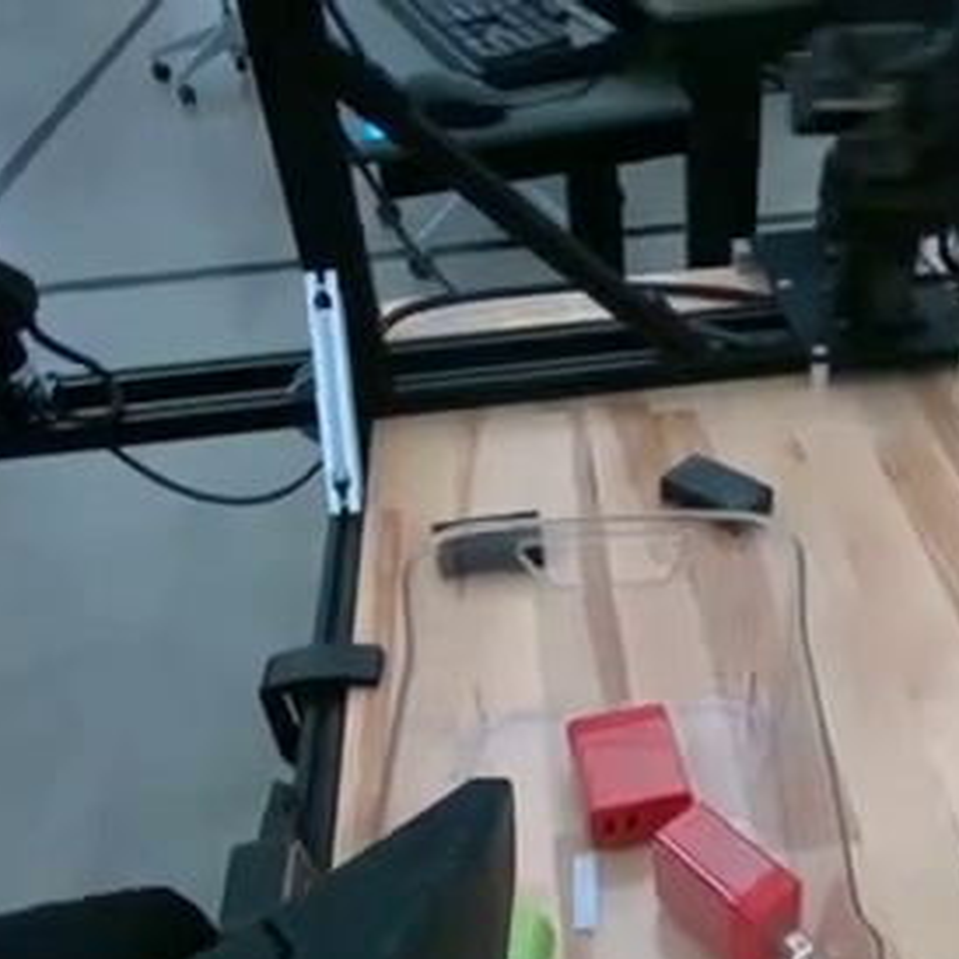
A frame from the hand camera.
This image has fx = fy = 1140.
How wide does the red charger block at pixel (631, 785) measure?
I'd say 0.046 meters.
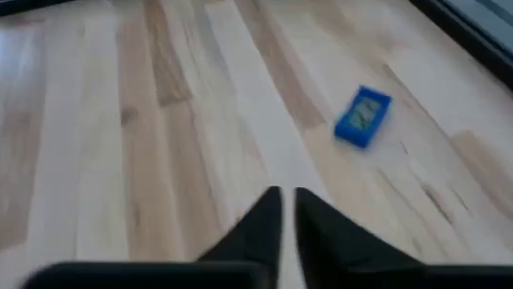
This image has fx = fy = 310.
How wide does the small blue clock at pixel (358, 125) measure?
I'd say 0.032 meters.
